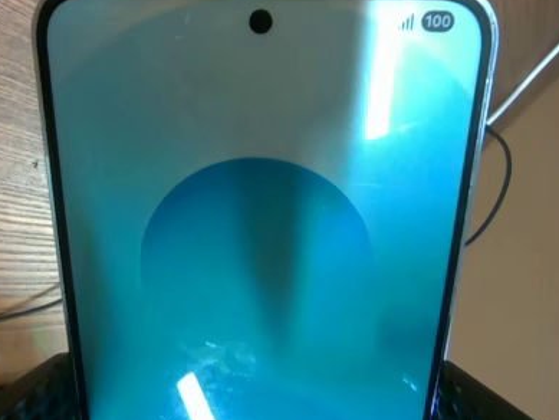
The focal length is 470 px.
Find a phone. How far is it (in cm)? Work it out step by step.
Position in the image: (263, 107)
Endpoints: (55, 227), (464, 227)
Apparent size = 464 - 55 = 409 px
True size ≈ 7.2 cm
Distance = focal length · true size / apparent size = 470 · 7.2 / 409 = 8.3 cm
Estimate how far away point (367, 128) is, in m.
0.076
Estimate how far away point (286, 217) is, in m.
0.081
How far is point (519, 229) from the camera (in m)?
0.719
